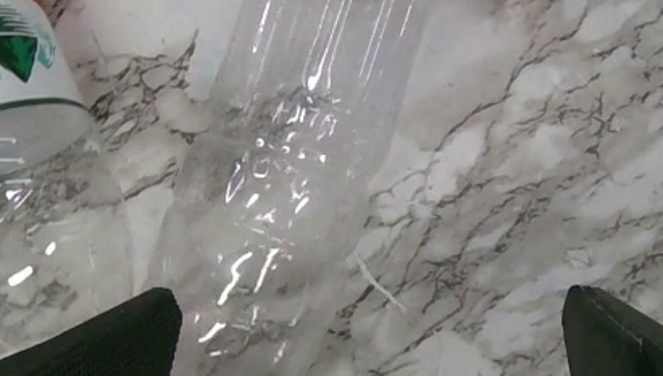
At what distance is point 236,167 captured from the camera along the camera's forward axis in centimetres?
27.6

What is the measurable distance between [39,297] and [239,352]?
78 millimetres

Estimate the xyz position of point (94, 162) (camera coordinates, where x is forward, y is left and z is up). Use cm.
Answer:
(27.7, 8.9, 0.9)

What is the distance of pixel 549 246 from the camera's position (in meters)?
0.27

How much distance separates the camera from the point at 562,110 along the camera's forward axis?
0.27 meters

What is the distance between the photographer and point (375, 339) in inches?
10.50

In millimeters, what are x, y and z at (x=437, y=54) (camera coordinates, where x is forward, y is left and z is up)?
(279, -43, 53)

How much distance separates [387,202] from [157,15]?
11.6 cm

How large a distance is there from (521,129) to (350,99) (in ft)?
0.23

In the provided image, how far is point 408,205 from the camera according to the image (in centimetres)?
27.2

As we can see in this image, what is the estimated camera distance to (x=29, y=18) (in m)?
0.24

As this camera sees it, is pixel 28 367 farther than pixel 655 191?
No

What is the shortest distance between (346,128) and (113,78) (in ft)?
0.30

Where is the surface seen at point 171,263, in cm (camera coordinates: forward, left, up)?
(27.2, 6.0, -2.9)

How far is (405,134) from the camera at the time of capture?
275mm

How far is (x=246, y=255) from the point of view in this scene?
0.27 m

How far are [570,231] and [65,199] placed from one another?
19.5 cm

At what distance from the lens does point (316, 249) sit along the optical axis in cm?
27.1

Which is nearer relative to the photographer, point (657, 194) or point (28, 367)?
point (28, 367)

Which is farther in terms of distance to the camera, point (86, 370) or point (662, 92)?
point (662, 92)

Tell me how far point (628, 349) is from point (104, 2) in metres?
0.24
